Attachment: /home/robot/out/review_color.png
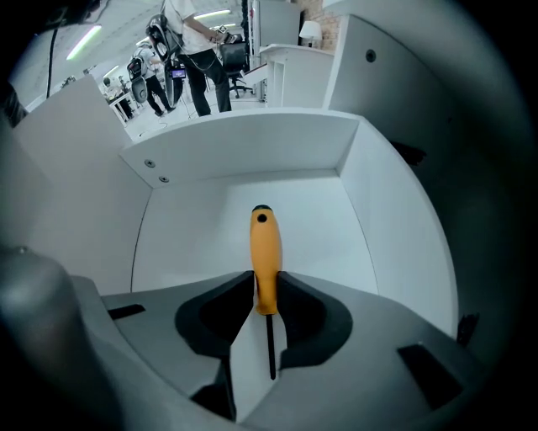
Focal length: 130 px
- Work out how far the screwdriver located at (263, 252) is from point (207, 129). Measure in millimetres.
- 128mm
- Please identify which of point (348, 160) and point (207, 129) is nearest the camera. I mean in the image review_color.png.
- Point (207, 129)
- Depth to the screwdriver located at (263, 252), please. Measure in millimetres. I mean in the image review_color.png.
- 103mm
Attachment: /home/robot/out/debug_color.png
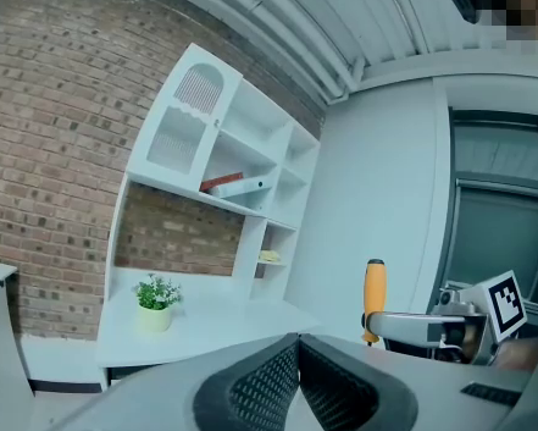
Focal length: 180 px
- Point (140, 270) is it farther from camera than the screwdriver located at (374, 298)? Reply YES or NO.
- YES
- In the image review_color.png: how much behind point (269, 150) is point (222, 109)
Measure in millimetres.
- 910mm
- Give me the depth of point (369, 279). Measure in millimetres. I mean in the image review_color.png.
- 105mm
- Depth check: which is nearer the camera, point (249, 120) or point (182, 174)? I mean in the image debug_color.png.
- Point (182, 174)
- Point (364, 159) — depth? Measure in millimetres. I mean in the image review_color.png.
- 112mm
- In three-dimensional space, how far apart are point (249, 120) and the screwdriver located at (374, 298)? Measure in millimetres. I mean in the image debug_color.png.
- 1276mm
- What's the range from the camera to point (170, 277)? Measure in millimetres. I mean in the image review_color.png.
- 116mm
